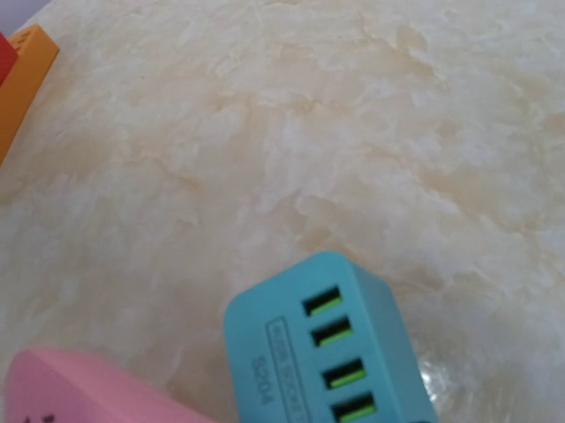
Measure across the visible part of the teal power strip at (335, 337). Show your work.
Actual size ≈ 5.9 cm
Opposite edges: (225, 337), (408, 337)
Apparent size = 408 − 225 = 183 px
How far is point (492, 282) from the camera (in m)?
0.157
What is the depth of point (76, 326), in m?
0.207
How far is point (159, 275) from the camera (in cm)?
20.7
